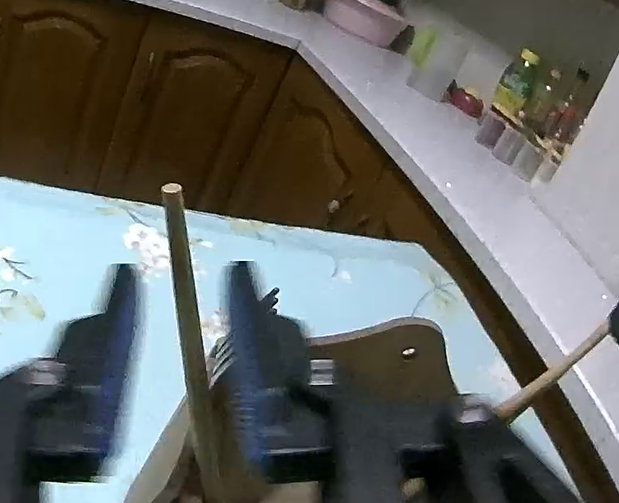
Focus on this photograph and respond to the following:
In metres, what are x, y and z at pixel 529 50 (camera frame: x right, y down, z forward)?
(0.623, -0.492, 1.207)

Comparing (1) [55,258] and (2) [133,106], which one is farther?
(2) [133,106]

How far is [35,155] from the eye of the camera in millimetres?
1099

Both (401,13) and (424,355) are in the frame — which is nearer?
(424,355)

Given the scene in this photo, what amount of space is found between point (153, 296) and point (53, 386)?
0.33 m

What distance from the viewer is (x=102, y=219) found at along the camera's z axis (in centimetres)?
42.6

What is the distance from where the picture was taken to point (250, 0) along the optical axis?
1314 mm

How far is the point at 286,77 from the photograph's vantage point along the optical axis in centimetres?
119.0

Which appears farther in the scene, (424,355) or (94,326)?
(424,355)

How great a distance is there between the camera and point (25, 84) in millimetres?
965

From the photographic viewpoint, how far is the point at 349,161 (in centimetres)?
94.3

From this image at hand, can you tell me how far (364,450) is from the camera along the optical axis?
0.241 ft

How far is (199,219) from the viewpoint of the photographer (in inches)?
19.62

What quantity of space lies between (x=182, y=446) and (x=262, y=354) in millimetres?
94

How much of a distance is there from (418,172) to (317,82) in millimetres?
405

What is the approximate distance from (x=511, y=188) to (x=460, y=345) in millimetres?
495

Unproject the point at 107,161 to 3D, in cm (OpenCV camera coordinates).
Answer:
(-50.7, -22.2, 118.8)
